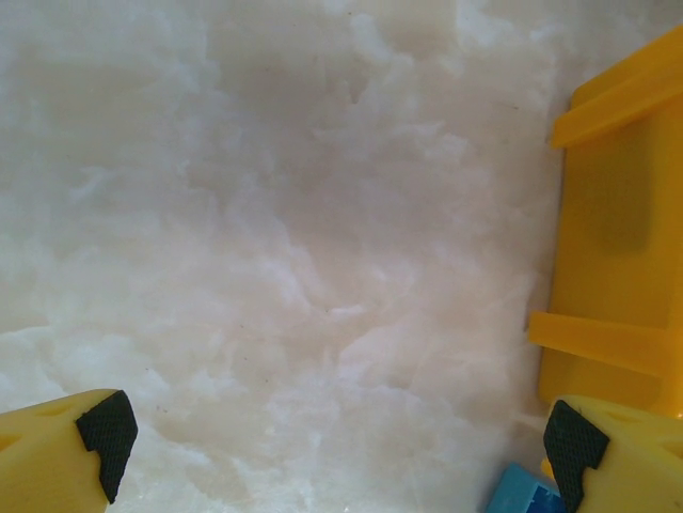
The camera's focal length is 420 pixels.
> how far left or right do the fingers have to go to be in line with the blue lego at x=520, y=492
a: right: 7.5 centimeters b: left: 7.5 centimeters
a
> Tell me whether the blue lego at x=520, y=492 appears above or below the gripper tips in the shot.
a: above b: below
b
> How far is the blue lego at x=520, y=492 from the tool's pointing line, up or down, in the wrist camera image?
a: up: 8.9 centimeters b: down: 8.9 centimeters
b
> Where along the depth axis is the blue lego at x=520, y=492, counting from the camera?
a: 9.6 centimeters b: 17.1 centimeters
b
